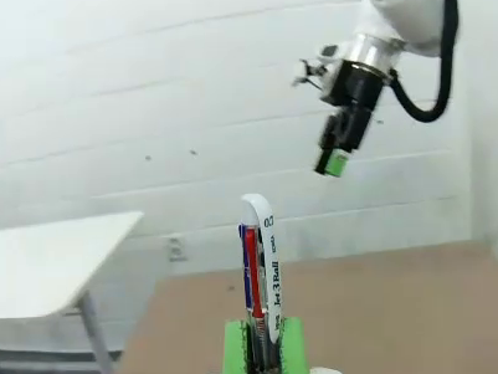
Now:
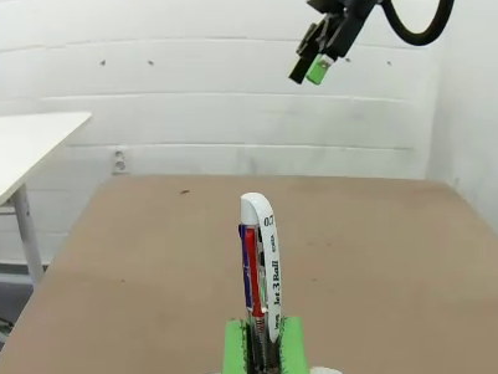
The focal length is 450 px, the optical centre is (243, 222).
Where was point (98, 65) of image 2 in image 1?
[144, 160]
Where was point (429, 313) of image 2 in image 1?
out of view
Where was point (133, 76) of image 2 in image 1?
[178, 167]
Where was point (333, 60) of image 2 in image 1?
[348, 152]
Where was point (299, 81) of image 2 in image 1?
[323, 174]
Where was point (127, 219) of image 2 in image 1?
[183, 319]
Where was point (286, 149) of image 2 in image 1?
[333, 218]
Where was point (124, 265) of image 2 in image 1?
[183, 364]
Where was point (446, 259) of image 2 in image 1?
[475, 322]
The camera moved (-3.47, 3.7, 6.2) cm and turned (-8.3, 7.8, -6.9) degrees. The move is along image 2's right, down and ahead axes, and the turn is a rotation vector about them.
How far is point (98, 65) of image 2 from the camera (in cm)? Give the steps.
In image 1: (144, 160)
Lens distortion: too large to triangulate
Estimated depth ≈ 153.9 cm
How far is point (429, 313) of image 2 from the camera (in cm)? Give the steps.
In image 1: out of view, so can't triangulate
Estimated depth ≈ 42.9 cm
